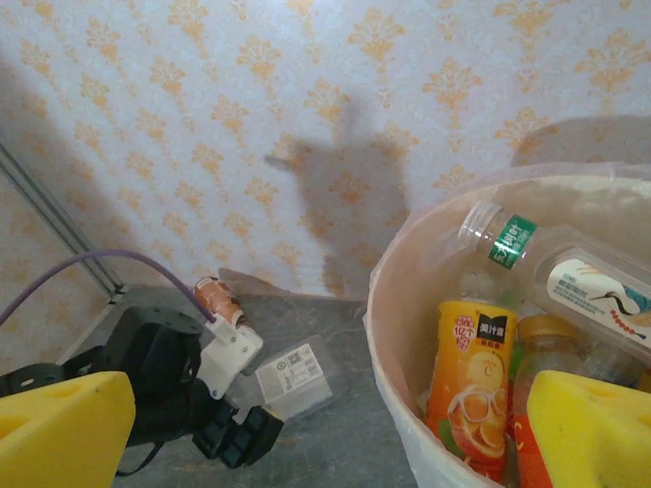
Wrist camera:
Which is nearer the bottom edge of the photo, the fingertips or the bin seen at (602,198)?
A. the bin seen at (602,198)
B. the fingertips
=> B
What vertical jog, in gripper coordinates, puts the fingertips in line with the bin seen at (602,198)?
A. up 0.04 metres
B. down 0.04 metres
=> B
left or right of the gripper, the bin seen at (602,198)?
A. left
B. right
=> B
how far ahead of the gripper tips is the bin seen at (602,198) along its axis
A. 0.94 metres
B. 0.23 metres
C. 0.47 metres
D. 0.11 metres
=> B
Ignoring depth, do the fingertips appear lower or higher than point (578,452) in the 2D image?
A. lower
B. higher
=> B
